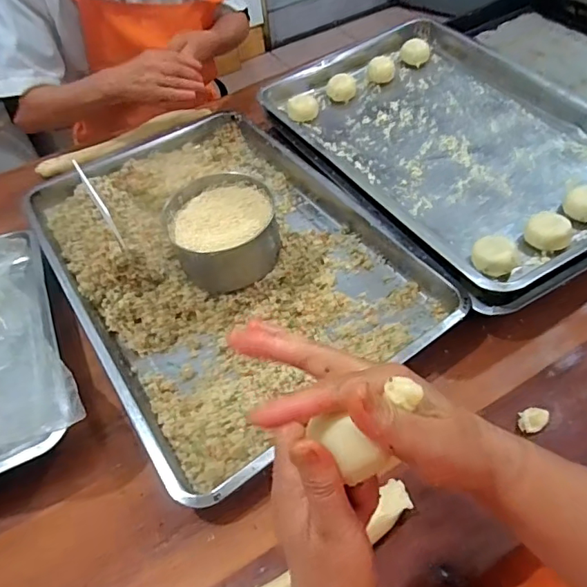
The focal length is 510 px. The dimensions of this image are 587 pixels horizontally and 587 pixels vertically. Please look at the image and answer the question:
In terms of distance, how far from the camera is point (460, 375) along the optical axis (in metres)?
0.578

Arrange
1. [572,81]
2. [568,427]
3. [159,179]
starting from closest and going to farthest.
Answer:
[568,427] < [159,179] < [572,81]

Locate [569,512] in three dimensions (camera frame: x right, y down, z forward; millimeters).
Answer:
(167, 132, 303)

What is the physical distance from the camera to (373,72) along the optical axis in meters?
0.955

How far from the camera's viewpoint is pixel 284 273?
0.664m

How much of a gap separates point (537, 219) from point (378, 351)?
0.911 feet

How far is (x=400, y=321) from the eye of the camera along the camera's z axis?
2.058 feet

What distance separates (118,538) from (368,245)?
0.471 meters

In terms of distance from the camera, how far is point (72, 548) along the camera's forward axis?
0.540 m

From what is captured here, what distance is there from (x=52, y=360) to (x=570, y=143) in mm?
801

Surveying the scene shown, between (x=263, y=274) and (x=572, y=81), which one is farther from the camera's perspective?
(x=572, y=81)

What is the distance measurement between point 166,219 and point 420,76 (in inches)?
23.36

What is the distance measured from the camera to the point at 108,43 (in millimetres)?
946

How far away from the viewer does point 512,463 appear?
29.7 centimetres

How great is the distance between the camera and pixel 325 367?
1.008ft

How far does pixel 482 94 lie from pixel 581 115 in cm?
16.9

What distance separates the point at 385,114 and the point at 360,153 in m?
0.119

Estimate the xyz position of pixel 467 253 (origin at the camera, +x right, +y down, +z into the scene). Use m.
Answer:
(0.226, -0.052, 0.653)

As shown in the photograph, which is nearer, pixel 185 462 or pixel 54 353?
pixel 185 462

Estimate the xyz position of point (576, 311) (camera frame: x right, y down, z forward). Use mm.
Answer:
(357, 23, 632)

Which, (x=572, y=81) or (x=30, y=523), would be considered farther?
(x=572, y=81)

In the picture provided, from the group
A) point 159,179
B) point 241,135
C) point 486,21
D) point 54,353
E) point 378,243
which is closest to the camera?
point 54,353

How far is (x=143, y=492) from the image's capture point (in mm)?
560
